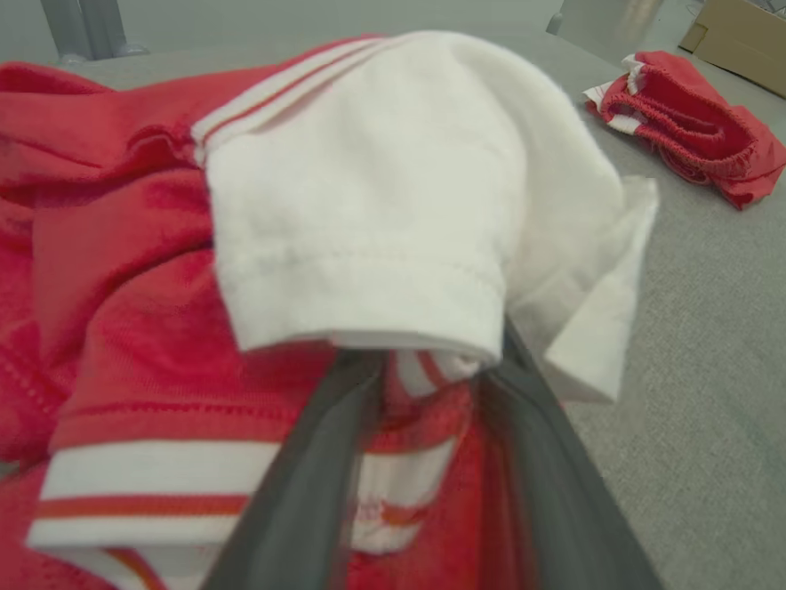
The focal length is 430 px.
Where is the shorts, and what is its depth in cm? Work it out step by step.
Pixel: (693, 120)
Edges: (622, 75), (776, 182)
Size in the image = √((776 - 622)² + (182 - 75)²) = 188 px
Physical size ≈ 15.0 cm
Distance = focal length × physical size / size in the image = 430 × 15.0 / 188 = 34.3 cm
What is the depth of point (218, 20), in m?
0.552
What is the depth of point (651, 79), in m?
0.344
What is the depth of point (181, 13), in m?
0.516
